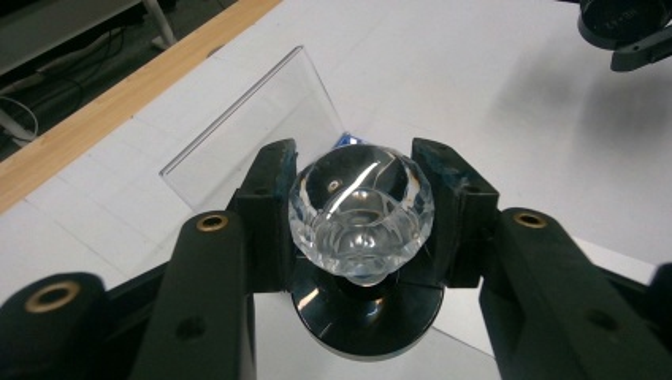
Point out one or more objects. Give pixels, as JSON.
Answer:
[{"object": "clear faceted knob", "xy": [360, 214]}]

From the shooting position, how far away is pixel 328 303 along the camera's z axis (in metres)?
0.112

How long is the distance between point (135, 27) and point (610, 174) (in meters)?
2.152

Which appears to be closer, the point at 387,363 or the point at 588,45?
the point at 387,363

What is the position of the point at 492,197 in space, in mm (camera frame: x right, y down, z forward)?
(37, 2, 81)

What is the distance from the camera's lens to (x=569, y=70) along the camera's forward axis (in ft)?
1.154

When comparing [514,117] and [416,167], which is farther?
[514,117]

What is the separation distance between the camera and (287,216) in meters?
0.091

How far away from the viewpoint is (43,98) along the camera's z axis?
1.498 m

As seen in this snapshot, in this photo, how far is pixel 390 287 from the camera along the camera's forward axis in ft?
0.365

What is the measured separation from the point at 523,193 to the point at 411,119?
118 millimetres

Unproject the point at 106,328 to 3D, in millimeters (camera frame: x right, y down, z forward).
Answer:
(-42, 25, 62)

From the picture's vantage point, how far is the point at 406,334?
10.7cm

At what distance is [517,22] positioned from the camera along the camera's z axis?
0.411 m

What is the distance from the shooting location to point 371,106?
341mm

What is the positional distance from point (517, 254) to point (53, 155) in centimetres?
44.9

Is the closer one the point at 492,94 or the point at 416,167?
the point at 416,167

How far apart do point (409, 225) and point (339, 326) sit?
0.042m
